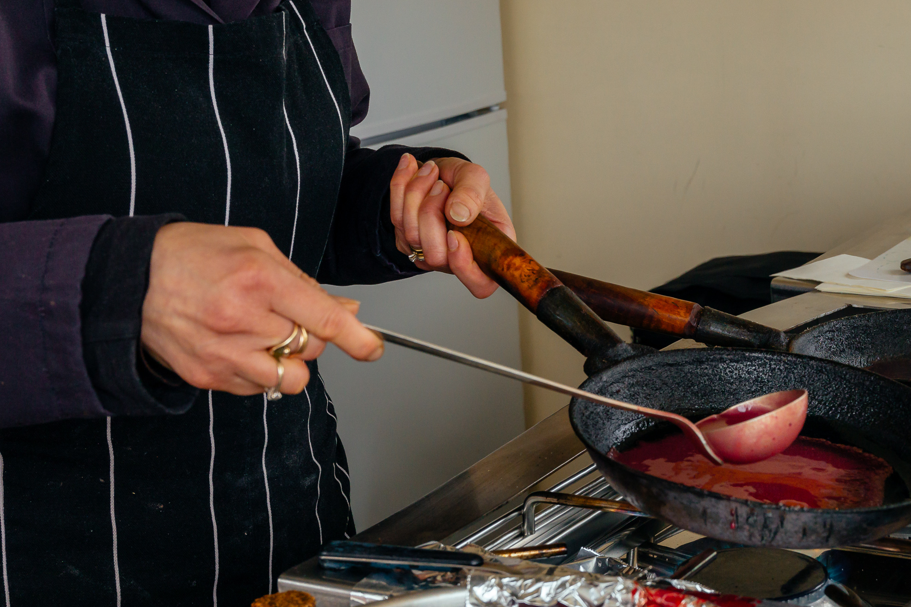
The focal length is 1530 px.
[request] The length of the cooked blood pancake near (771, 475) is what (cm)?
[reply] Around 15.9 cm, longest side.
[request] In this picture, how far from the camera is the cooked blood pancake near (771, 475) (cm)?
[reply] Maybe 88.1 cm.
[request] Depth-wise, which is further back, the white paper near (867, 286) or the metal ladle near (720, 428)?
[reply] I'd go with the white paper.
